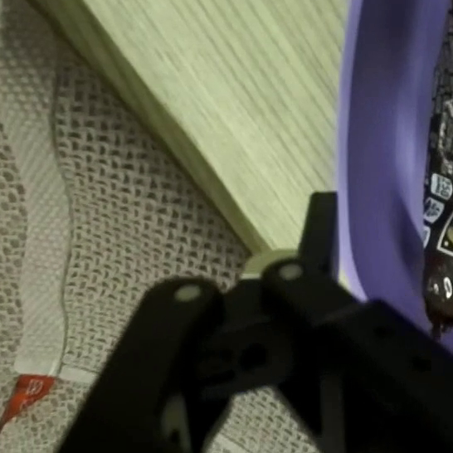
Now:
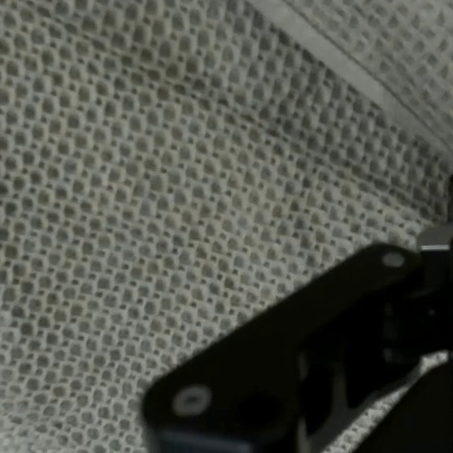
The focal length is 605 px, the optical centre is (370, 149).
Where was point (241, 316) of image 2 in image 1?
out of view
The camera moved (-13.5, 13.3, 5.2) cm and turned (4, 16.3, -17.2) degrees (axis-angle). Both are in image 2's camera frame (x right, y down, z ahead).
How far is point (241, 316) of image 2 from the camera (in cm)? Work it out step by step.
In image 1: out of view, so can't triangulate
Depth ≈ 18.9 cm
